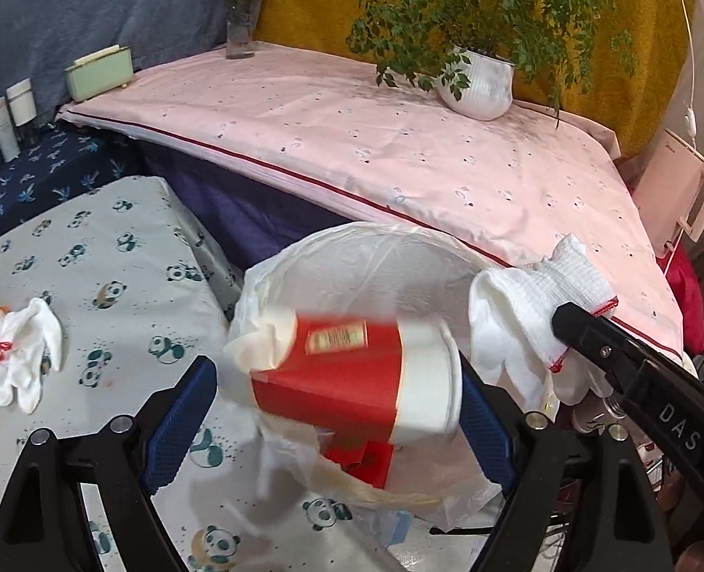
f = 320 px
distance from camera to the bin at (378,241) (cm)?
That's 31.2 centimeters.
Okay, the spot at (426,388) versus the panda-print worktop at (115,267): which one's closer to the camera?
The spot at (426,388) is nearer the lens.
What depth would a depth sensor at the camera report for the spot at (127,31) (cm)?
Depth: 56.2 centimeters.
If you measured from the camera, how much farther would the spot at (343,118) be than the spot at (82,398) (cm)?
That's about 28.4 centimeters.
